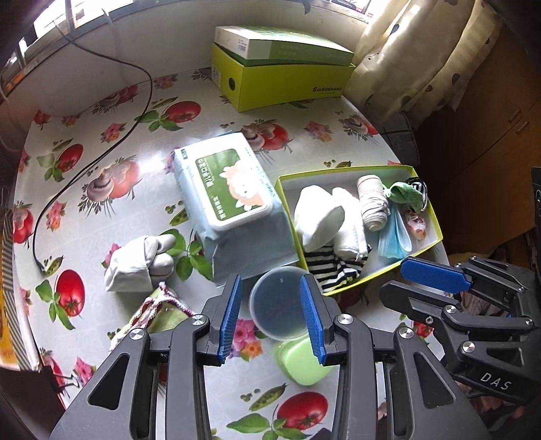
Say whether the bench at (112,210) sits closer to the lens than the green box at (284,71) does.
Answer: yes
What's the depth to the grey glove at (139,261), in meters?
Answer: 0.180
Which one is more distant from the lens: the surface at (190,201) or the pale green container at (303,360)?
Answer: surface at (190,201)
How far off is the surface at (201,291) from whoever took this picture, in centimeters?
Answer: 22.3
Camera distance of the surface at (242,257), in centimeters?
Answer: 20.8
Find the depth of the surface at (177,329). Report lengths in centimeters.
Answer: 7.1
